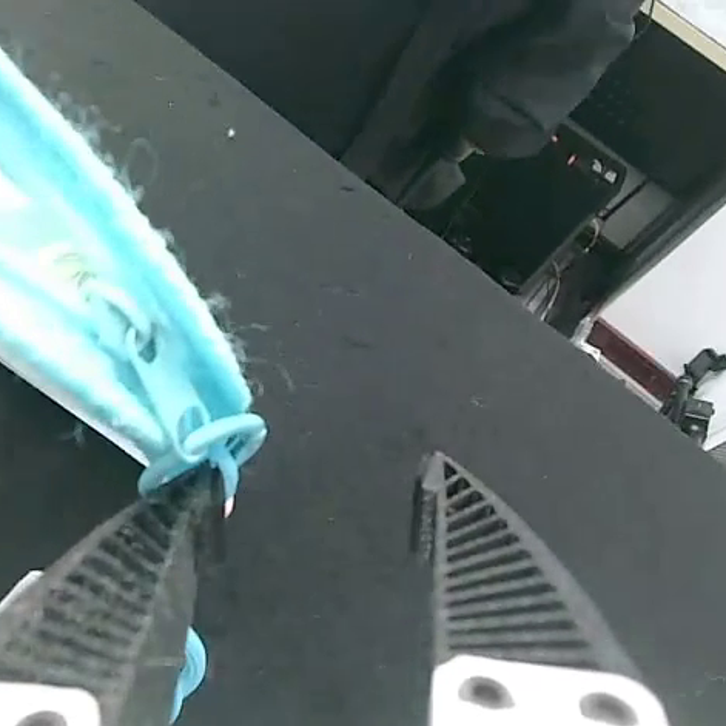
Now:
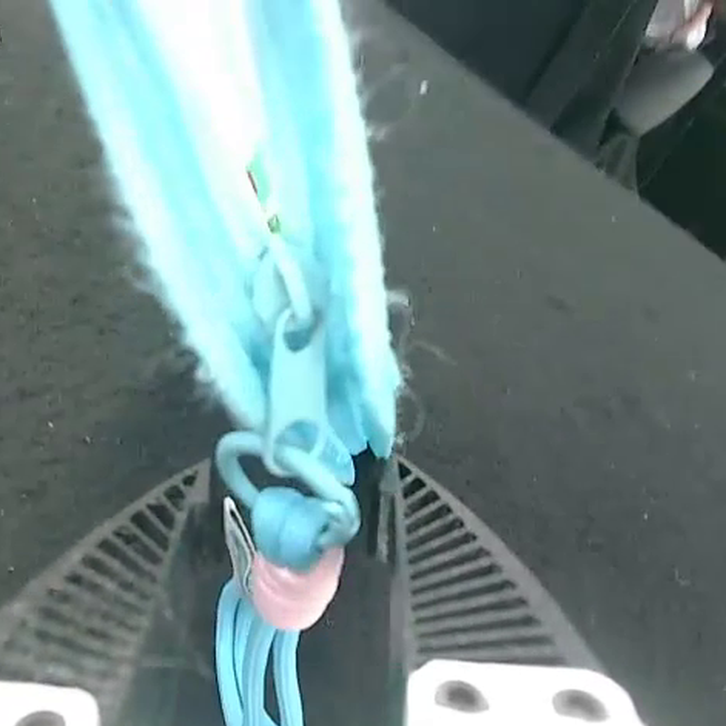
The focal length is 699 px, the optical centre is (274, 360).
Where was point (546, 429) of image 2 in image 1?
[344, 467]
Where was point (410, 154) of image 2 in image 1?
[217, 200]
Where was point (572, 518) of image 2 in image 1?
[366, 553]
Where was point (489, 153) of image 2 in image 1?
[294, 196]
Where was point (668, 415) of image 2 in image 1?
[455, 443]
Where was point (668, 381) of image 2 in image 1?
[455, 410]
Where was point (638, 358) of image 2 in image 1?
[430, 390]
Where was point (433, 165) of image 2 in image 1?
[240, 211]
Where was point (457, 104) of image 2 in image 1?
[263, 147]
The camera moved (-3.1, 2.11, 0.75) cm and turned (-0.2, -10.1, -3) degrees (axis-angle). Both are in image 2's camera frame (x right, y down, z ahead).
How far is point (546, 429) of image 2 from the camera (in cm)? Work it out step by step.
In image 1: (344, 467)
Lens distortion: small
With the camera's turn undone = (344, 467) rotated by (0.2, 10.1, 3) degrees = (466, 475)
Parallax in x = 466 - 546 = -80 px
Pixels from centre = 466 - 274 = 192 px
Depth = (focal length * move right - pixels from centre * move ahead) / parallax = (699 * (-3.1) - 192 * 0.75) / (-80) = (-2166.9 - 144) / (-80) = -2310.9 / (-80) = 28.9 cm
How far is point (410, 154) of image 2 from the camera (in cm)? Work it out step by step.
In image 1: (217, 200)
Lens distortion: small
With the camera's turn undone = (217, 200) rotated by (0.2, 10.1, 3) degrees = (349, 198)
Parallax in x = 349 - 410 = -61 px
Pixels from centre = 349 - 274 = 75 px
Depth = (focal length * move right - pixels from centre * move ahead) / parallax = (699 * (-3.1) - 75 * 0.75) / (-61) = (-2166.9 - 56.25) / (-61) = -2223.15 / (-61) = 36.4 cm
